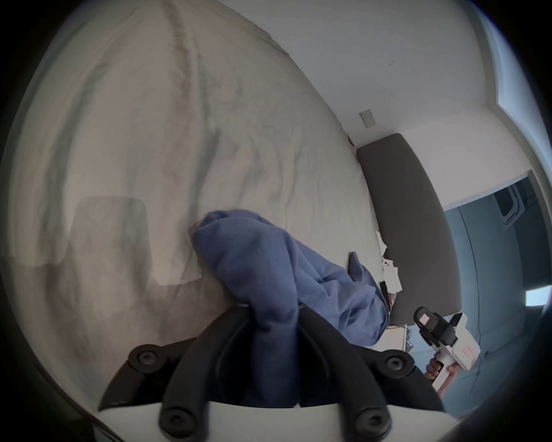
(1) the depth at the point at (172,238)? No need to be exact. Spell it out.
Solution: Eight centimetres.
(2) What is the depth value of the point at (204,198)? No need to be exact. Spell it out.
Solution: Eleven centimetres.
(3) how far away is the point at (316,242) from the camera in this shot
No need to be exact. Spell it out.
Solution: Twenty-two centimetres.
